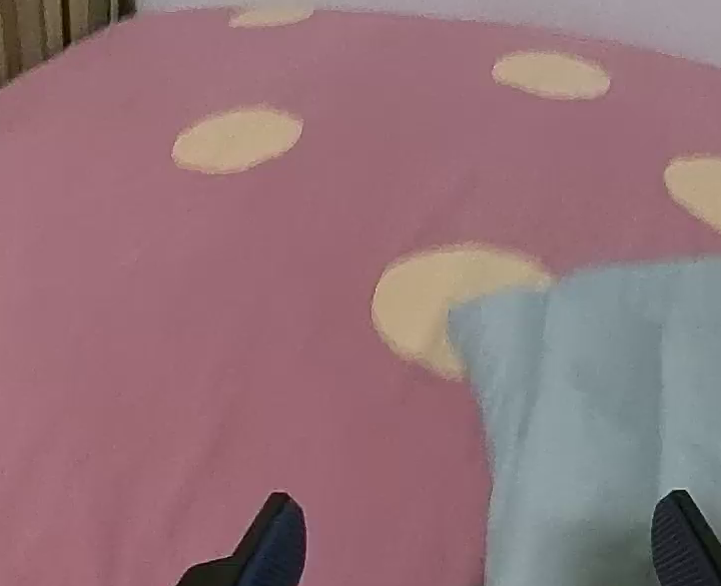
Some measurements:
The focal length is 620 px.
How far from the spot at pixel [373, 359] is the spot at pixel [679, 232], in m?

About 0.222 metres

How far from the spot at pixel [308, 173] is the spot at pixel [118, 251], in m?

About 0.147 metres

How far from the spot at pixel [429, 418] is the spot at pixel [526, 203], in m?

About 0.183 metres

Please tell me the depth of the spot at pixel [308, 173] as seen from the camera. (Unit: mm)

About 441 millimetres

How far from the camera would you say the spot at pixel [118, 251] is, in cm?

About 39.5 centimetres

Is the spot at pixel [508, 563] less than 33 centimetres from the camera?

Yep

